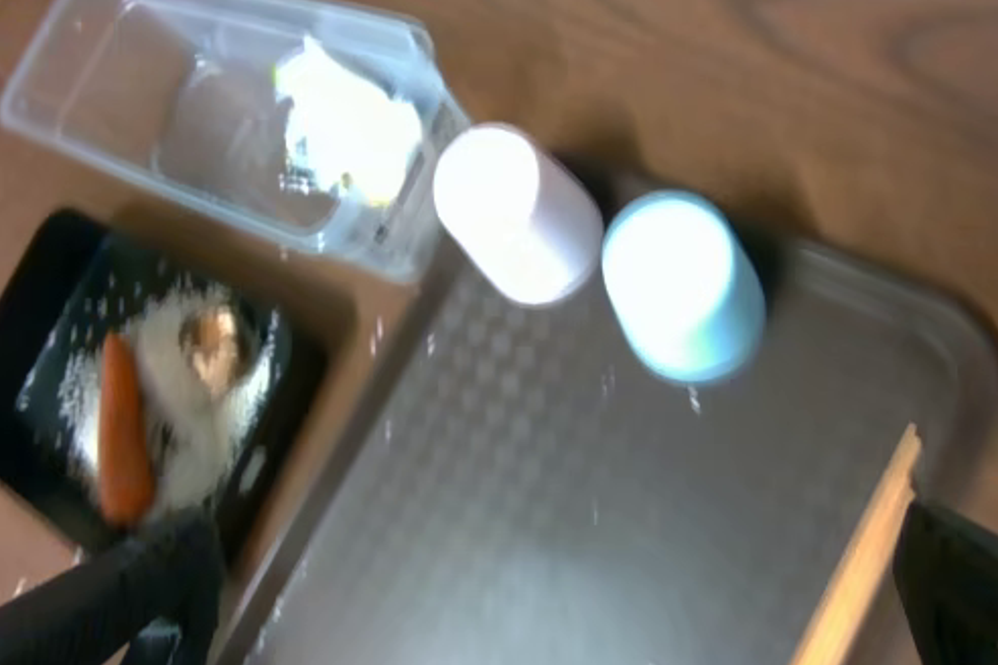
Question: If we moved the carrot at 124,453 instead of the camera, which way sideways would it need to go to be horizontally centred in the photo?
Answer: Right

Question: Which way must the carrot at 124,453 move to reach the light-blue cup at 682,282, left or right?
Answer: Right

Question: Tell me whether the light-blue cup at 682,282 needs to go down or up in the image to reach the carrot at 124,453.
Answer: Down

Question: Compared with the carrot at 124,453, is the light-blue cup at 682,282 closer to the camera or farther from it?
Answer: Closer

